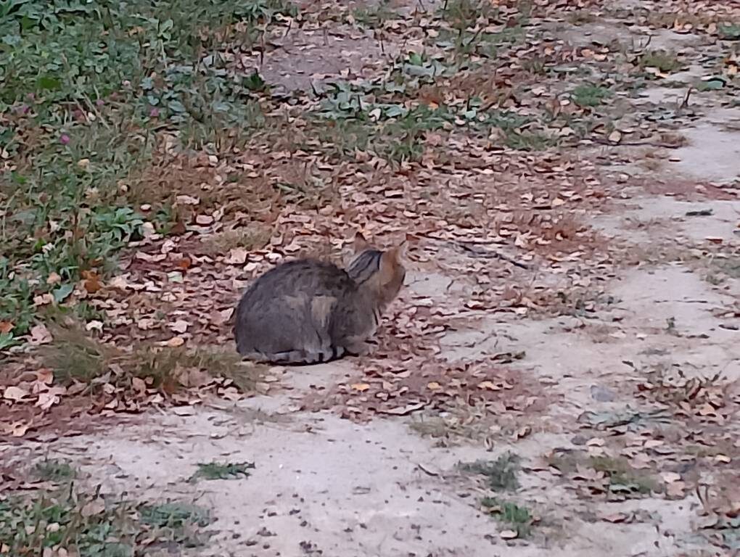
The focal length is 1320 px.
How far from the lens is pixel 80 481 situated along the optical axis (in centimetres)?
402

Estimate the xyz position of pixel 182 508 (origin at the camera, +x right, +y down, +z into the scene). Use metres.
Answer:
(-0.55, 0.67, 3.85)

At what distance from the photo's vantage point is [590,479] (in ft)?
13.3

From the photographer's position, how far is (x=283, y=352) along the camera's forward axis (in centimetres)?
496

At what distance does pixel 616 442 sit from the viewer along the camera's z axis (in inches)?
169

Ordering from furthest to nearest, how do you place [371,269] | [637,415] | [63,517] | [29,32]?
[29,32], [371,269], [637,415], [63,517]

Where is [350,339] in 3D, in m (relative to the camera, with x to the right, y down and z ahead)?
(-0.08, 0.24, 5.11)

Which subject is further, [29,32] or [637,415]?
[29,32]

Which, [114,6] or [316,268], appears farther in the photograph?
[114,6]

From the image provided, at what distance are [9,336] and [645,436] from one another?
2.46 metres

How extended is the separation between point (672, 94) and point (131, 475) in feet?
20.0

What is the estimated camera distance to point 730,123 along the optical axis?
850cm

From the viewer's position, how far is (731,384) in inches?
185

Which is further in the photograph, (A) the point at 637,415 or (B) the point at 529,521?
(A) the point at 637,415

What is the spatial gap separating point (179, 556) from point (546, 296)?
2.52m

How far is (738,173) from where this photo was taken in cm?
746

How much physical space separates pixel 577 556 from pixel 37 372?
7.30ft

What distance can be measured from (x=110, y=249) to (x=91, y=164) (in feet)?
3.33

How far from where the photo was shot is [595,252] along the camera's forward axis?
627cm

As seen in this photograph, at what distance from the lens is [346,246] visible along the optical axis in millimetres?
6383

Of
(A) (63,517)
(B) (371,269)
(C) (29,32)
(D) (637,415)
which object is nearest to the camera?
(A) (63,517)

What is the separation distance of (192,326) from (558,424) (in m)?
1.70

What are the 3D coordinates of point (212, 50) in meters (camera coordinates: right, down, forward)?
(-1.12, -1.62, 9.35)
